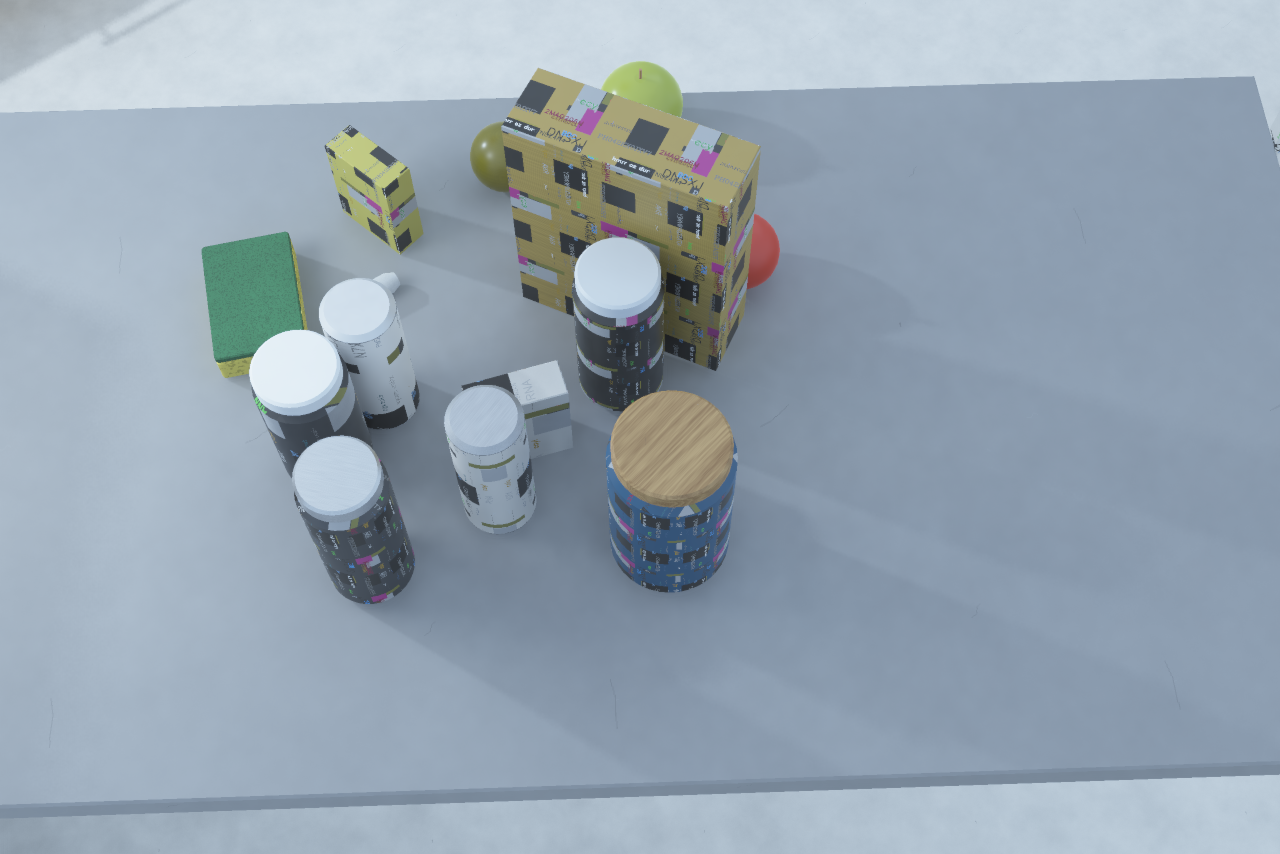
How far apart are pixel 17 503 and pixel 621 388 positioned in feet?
1.484

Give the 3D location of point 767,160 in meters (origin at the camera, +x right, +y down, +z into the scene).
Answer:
(0.106, -0.221, 1.293)

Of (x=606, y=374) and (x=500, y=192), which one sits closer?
(x=606, y=374)

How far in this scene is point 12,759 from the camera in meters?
1.057

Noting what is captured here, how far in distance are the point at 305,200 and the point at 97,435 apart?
10.05 inches

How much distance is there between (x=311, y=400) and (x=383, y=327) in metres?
0.071

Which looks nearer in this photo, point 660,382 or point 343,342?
point 343,342

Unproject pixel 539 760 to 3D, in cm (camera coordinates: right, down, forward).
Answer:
(-6.8, 22.6, 105.5)

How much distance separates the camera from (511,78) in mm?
2304

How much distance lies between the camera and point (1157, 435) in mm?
1170

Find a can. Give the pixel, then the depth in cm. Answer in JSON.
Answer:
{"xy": [372, 350], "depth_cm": 107.2}

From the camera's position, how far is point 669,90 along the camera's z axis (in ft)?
4.120

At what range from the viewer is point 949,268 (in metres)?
1.241

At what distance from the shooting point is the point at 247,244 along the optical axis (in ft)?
4.000

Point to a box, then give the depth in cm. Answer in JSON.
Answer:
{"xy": [635, 192], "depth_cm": 104.2}

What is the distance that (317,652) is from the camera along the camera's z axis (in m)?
1.092

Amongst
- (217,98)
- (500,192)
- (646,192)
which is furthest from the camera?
(217,98)

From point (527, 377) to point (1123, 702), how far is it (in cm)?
47.0

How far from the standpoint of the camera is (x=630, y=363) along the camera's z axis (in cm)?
111.4
